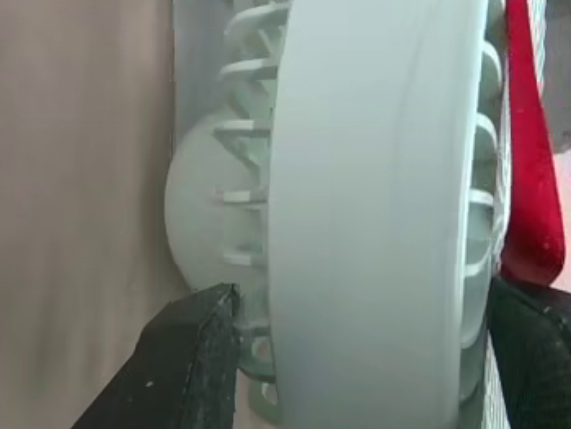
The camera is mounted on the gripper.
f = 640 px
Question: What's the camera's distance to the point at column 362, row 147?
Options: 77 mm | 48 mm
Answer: 77 mm

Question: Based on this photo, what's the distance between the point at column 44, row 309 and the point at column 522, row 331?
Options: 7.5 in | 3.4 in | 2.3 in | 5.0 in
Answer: 3.4 in

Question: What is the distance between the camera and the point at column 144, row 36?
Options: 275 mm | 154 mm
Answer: 154 mm

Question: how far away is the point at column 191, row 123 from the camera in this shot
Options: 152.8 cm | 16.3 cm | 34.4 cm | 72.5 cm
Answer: 16.3 cm

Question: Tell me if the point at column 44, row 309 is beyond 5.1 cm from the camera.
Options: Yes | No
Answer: Yes

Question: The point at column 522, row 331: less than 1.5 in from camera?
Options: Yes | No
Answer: No

